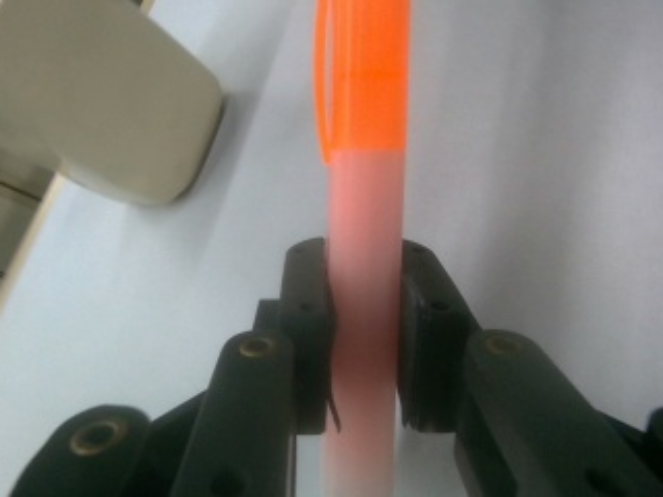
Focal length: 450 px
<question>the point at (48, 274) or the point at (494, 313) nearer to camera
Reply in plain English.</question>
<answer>That's the point at (494, 313).</answer>
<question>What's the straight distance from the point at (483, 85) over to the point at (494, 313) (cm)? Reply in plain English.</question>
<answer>I'd say 7.9 cm.</answer>
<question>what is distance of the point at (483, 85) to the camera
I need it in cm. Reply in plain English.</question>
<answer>I'd say 15.5 cm.</answer>
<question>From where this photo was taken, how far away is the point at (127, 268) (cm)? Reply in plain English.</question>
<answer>25.3 cm.</answer>
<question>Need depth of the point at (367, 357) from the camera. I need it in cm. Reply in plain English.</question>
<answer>About 8.5 cm.</answer>
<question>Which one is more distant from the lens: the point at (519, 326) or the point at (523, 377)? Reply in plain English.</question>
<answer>The point at (519, 326), I'd say.</answer>
